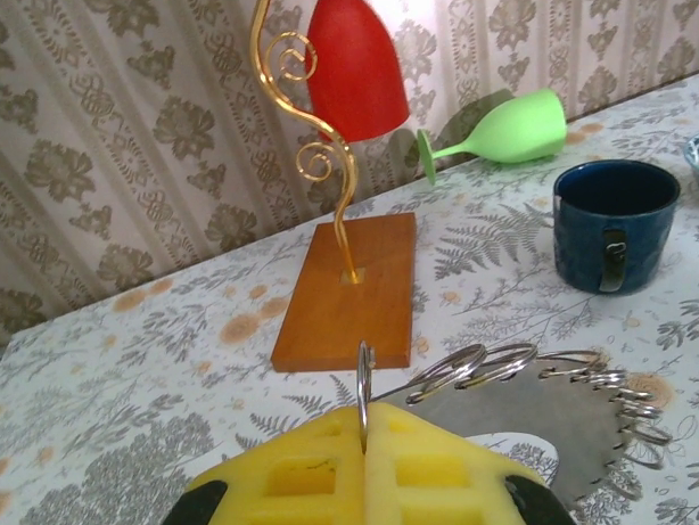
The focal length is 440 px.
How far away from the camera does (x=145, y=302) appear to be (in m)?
0.54

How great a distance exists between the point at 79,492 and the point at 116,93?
0.38m

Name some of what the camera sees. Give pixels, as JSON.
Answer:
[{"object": "keyring", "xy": [536, 416]}]

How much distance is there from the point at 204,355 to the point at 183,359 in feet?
0.07

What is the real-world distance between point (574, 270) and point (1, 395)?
0.58 metres

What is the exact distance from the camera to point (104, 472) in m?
0.36

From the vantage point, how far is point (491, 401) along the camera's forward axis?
0.413ft

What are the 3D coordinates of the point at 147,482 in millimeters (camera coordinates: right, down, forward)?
(-156, 169, 340)

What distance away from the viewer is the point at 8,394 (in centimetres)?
46.3

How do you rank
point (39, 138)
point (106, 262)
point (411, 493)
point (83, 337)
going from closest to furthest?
point (411, 493) → point (39, 138) → point (83, 337) → point (106, 262)

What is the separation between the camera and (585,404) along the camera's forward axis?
0.438 ft

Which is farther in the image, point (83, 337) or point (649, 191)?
point (83, 337)

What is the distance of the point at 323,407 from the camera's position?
35.5 cm

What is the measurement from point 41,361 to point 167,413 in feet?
0.69

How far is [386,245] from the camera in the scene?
479 millimetres

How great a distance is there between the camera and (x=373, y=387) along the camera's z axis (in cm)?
35.8

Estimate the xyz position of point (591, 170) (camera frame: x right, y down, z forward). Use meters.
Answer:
(0.212, -0.081, 0.382)

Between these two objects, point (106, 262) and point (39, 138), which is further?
point (106, 262)
